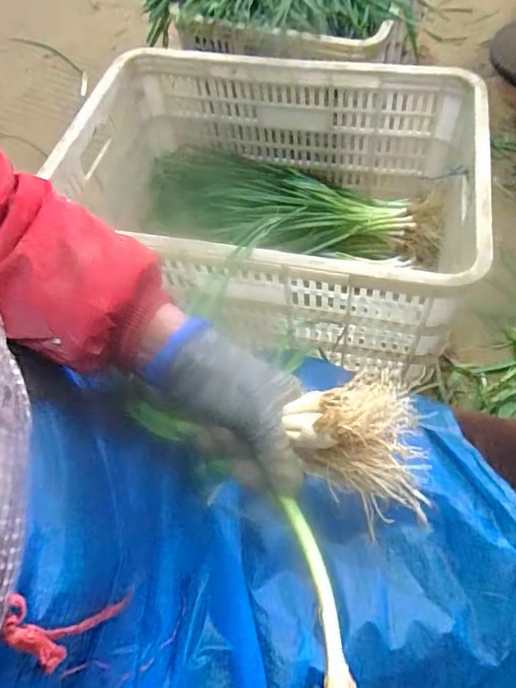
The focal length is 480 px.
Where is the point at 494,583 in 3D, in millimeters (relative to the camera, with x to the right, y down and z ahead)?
(201, 196, 418)

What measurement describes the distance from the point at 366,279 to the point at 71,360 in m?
0.36

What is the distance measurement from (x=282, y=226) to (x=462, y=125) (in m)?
0.37

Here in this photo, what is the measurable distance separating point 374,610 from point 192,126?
0.88m

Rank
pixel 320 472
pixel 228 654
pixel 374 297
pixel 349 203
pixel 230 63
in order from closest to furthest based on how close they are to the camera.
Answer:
pixel 320 472, pixel 228 654, pixel 374 297, pixel 230 63, pixel 349 203

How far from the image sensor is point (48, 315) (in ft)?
1.02

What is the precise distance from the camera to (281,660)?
408mm

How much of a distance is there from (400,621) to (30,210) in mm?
424

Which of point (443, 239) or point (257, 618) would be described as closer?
point (257, 618)

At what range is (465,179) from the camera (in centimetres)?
71.7

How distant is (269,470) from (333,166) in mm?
804

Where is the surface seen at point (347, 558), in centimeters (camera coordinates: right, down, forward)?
(8.2, 18.4, 44.7)

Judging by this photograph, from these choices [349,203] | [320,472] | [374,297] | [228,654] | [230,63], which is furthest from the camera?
[349,203]

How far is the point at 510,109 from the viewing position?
1169 mm

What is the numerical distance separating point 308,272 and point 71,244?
0.33 metres

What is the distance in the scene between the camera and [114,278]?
1.033ft

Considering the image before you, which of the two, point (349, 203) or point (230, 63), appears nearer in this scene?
point (230, 63)

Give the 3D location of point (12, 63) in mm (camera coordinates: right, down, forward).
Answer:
(-782, -918, 1527)

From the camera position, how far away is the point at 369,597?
1.400ft

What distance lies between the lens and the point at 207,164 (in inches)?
38.50

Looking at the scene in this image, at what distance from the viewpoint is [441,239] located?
2.676 ft

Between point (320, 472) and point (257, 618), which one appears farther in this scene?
point (257, 618)

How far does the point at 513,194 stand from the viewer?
1.03 metres
